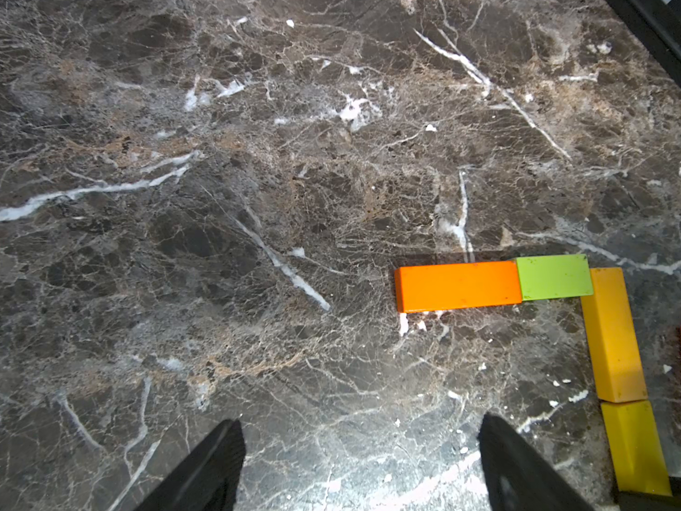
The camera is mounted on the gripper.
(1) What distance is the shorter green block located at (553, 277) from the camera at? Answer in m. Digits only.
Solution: 0.220
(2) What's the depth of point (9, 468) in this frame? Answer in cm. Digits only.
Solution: 17.6
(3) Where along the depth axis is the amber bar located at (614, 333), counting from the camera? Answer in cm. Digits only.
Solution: 21.8
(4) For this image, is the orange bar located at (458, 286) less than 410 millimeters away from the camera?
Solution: yes
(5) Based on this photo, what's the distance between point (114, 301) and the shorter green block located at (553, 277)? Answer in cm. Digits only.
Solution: 29.6
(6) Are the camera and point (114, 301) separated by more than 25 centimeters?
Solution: no
